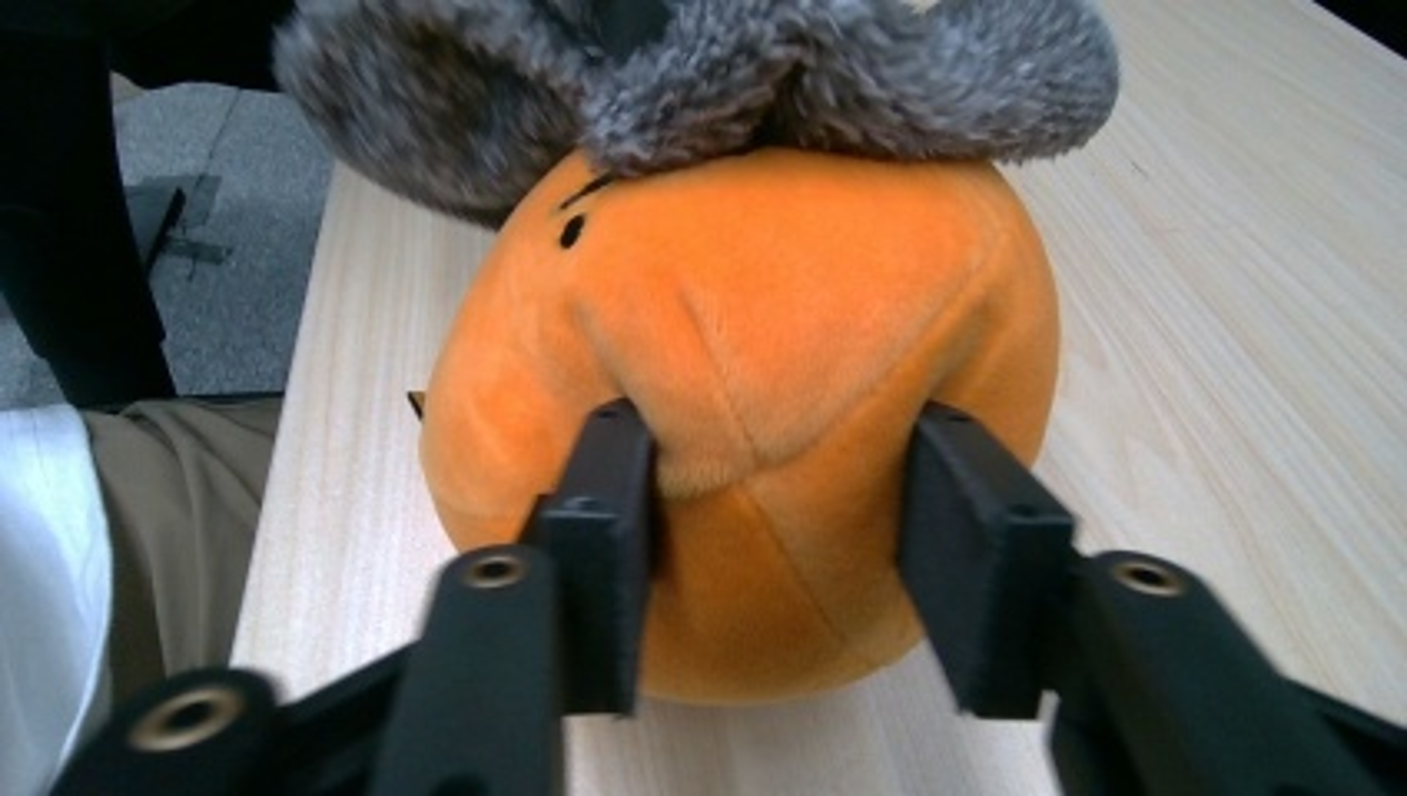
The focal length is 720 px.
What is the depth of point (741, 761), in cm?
15.5
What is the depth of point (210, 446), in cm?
28.0
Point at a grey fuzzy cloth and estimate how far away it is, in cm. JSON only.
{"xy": [452, 91], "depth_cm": 12.5}
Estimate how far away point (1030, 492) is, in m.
0.073
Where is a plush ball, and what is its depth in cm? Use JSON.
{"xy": [774, 290], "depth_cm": 8.6}
